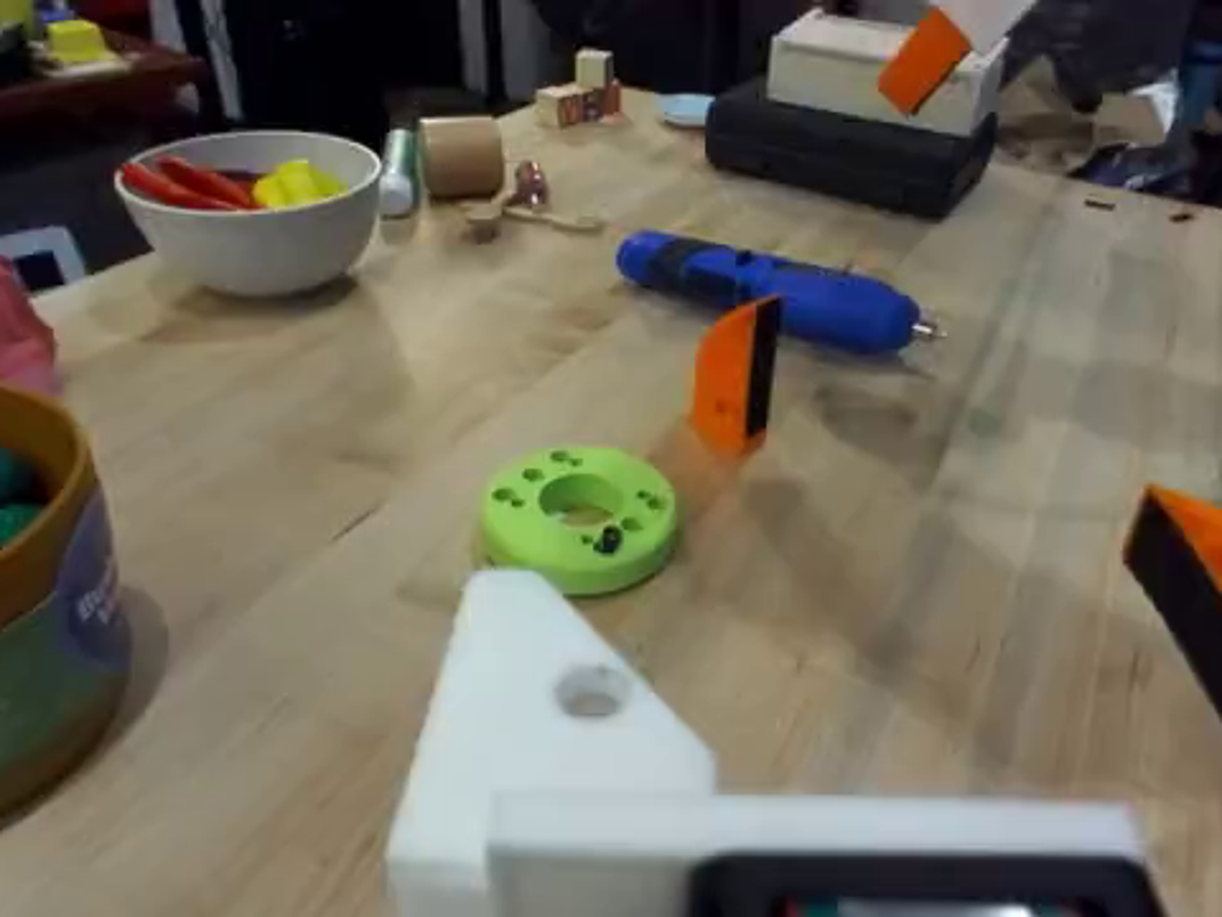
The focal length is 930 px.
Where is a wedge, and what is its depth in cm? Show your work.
Position in the image: (737, 375)
Endpoints: (695, 370), (773, 381)
Apparent size = √((773 − 695)² + (381 − 370)²) = 79 px
Physical size ≈ 4.1 cm
Distance from the camera = focal length × physical size / apparent size = 930 × 4.1 / 79 = 48.3 cm
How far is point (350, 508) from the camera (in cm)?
43.3
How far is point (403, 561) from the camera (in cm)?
40.7
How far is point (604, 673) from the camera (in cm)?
14.3
